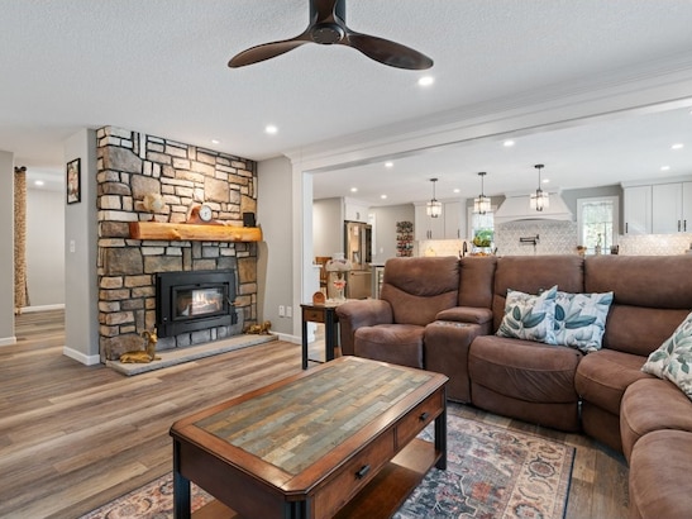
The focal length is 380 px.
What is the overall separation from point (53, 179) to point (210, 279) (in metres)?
4.21

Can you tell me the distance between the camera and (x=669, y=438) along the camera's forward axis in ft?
4.47

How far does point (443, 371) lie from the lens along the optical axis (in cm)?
281

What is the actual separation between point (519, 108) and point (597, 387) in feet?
7.53

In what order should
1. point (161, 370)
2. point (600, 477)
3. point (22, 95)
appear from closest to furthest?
point (600, 477) → point (22, 95) → point (161, 370)

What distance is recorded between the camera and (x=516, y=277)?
3096 millimetres

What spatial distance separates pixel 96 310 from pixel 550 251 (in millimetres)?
7596

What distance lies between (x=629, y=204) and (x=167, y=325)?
294 inches

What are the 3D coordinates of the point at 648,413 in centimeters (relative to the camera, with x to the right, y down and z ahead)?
(122, 62, 157)

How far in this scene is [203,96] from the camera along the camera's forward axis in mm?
3076

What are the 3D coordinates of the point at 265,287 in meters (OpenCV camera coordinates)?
(-1.10, 0.39, 5.09)

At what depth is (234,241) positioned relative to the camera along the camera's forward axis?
4.74 m

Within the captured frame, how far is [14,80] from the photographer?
8.83 ft

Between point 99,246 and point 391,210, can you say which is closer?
point 99,246

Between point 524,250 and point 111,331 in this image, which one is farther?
point 524,250

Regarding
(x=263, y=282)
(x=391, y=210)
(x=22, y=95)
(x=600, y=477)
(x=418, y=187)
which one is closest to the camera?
(x=600, y=477)

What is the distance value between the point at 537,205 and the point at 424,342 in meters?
3.81

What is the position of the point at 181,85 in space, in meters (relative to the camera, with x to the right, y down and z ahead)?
(-1.27, -1.34, 2.87)

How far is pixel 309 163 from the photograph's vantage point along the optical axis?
15.1 feet

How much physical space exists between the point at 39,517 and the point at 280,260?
3.55m

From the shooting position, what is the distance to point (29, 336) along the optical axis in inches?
196

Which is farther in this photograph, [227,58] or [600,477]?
[227,58]

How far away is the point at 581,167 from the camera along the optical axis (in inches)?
222
